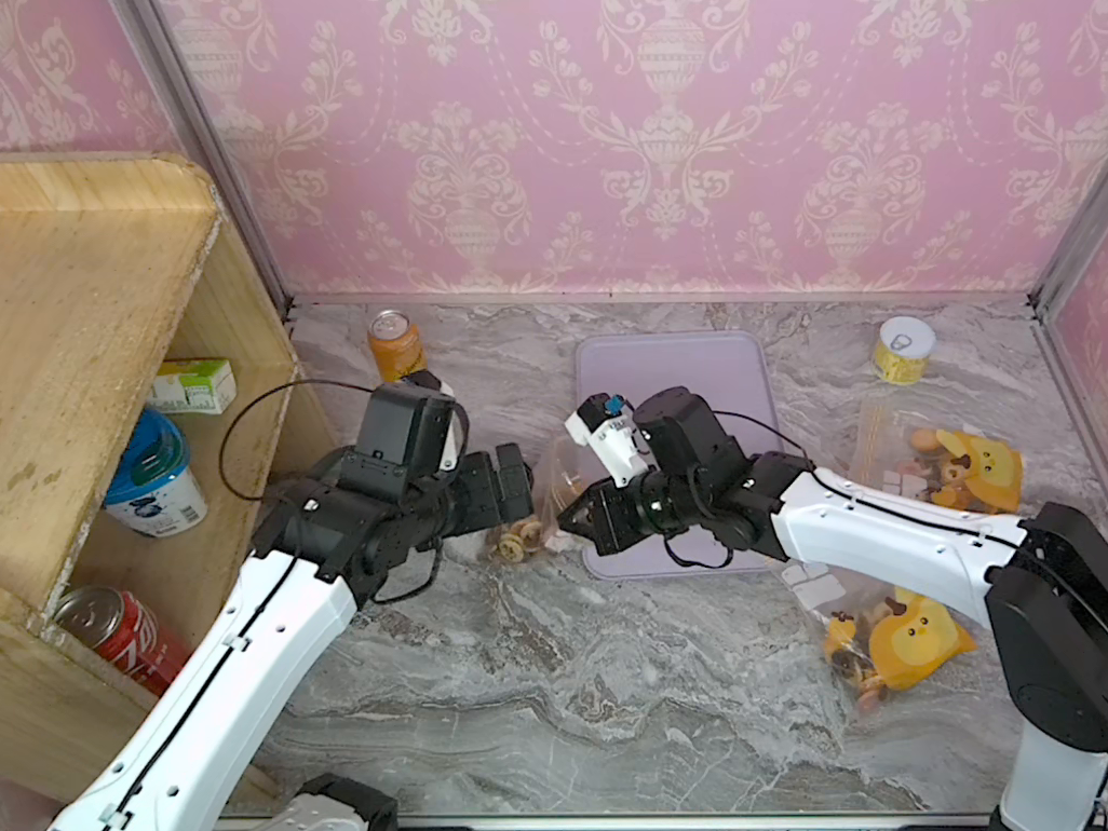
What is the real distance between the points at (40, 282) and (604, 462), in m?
0.50
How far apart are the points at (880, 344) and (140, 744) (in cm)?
95.6
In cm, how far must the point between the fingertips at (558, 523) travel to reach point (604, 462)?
10.7
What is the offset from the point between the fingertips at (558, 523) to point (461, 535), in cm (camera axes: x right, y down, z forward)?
-7.2, -1.7, -14.5
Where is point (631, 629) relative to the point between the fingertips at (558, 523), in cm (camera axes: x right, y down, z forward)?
7.6, 13.4, 7.5
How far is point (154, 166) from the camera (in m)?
0.67
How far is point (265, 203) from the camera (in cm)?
113.8
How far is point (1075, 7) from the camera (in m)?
0.91
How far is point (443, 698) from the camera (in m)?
0.86
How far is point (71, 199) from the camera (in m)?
0.70
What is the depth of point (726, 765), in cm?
81.5
